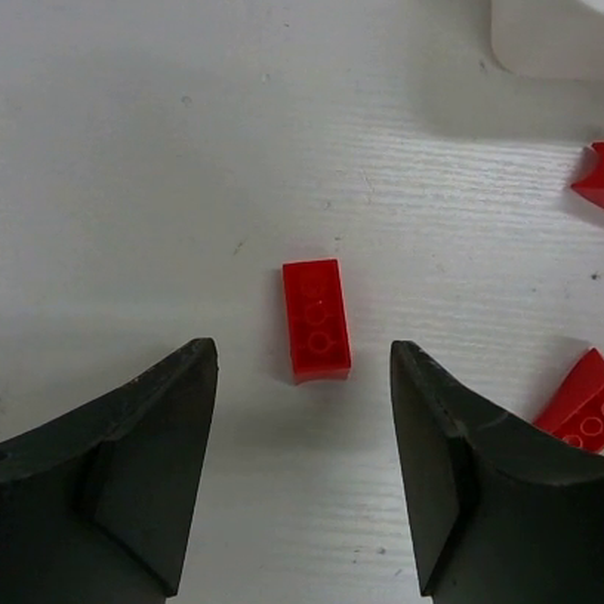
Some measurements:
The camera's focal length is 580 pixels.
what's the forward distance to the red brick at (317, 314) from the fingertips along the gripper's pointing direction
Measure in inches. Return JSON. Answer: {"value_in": 0.5}
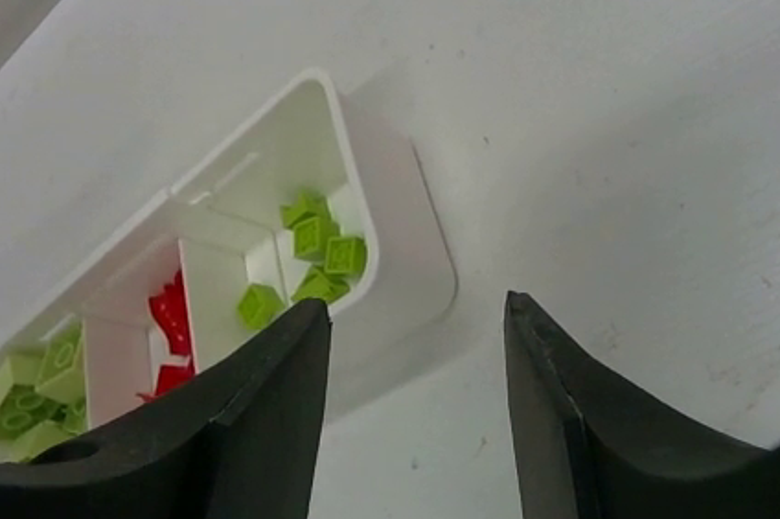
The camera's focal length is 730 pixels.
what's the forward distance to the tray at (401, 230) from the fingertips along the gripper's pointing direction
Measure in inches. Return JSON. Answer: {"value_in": 3.2}
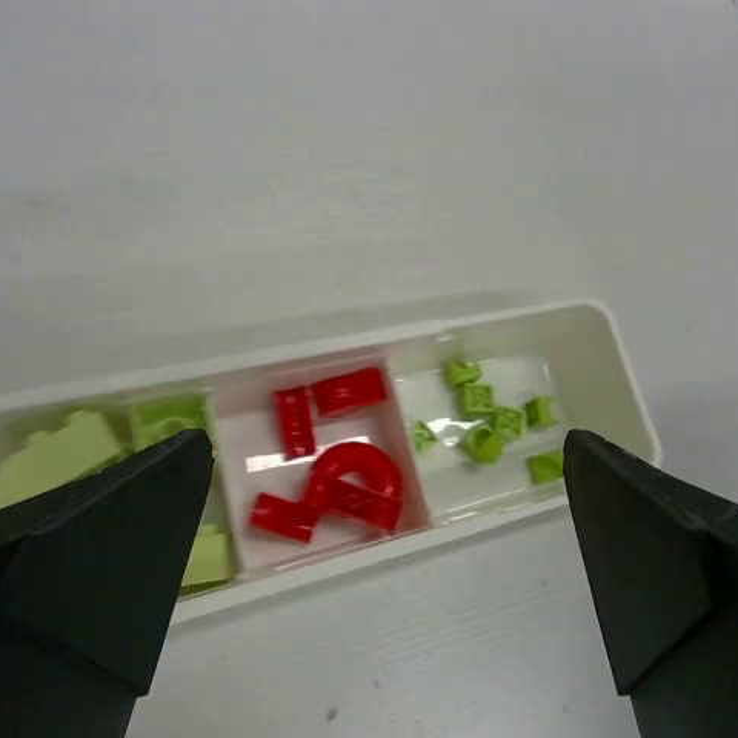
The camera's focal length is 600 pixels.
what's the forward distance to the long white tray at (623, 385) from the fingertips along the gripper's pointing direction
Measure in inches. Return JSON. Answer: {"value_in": 4.5}
